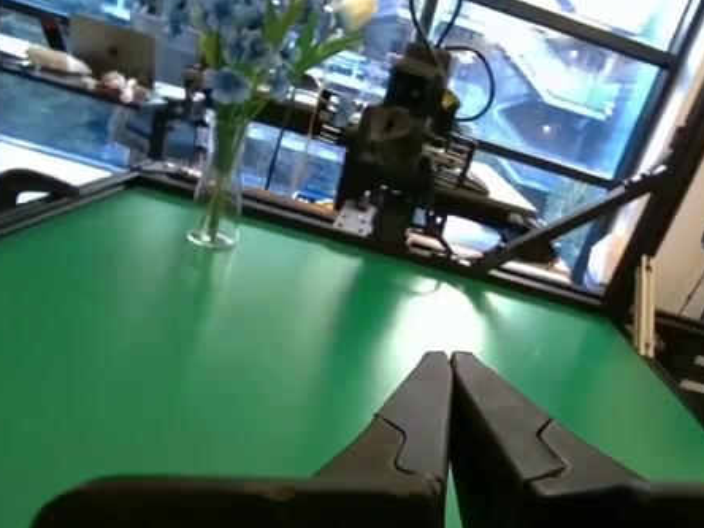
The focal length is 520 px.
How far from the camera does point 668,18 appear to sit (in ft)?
10.251

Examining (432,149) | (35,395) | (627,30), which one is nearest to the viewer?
(35,395)

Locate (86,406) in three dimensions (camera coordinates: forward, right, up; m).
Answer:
(0.332, -0.164, -0.089)

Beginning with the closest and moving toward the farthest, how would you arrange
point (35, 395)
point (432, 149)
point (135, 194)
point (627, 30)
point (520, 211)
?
point (35, 395) → point (432, 149) → point (135, 194) → point (520, 211) → point (627, 30)

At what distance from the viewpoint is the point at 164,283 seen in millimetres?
506

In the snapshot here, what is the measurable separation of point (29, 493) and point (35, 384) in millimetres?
91

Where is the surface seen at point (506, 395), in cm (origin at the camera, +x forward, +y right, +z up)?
(7.7, 2.4, -2.0)

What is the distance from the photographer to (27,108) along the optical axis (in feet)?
10.557

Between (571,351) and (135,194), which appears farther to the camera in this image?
(135,194)

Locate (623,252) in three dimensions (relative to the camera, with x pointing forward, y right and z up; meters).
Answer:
(0.751, 0.418, 0.017)

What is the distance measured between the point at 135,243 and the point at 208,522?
0.577 m

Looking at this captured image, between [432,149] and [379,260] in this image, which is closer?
[432,149]

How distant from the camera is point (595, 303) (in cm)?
75.9

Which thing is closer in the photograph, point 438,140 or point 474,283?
point 438,140

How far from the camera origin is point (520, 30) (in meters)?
3.255

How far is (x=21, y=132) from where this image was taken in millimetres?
3277

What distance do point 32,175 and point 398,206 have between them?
43.8cm

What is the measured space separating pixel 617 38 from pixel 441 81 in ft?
10.969

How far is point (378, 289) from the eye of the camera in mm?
623

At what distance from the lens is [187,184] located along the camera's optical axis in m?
0.767

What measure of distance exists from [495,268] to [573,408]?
32.6 centimetres

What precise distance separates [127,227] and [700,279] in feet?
12.319

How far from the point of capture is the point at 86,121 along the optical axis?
3.210 metres
